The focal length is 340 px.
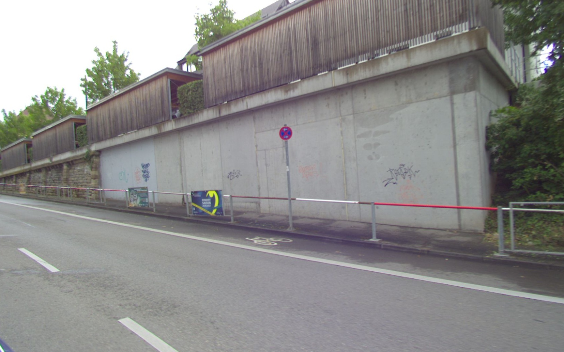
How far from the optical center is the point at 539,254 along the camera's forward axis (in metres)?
6.50

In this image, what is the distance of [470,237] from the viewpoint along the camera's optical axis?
7.42 metres

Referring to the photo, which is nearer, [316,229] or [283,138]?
[316,229]

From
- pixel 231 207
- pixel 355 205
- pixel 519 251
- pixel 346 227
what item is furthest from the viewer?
pixel 231 207

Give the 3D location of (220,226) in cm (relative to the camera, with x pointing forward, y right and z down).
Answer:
(1114, -202, 164)

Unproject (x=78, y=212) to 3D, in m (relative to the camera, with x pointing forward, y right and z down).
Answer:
(16.38, -10.03, 1.76)

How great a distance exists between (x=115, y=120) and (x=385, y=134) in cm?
1684

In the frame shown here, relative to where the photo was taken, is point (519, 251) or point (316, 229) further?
point (316, 229)

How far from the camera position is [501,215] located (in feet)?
28.0

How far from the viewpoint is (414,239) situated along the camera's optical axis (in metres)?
8.27

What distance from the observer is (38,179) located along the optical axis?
30.4 metres

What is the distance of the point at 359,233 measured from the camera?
29.5 ft

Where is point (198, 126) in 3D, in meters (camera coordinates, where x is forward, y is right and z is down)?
(15.08, -3.72, -2.14)

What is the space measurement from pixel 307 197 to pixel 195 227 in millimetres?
3933

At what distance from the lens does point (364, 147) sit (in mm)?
10110

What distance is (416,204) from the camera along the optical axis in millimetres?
9268

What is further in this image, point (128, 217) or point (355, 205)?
point (128, 217)

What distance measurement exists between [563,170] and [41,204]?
2584 centimetres

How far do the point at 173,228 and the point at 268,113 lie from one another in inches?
202

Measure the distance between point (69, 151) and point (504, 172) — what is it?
30.3 m

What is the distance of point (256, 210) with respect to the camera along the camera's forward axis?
42.7 feet

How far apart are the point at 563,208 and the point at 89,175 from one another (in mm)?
24091

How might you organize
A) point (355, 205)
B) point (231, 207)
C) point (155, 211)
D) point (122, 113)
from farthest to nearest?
point (122, 113) > point (155, 211) > point (231, 207) > point (355, 205)
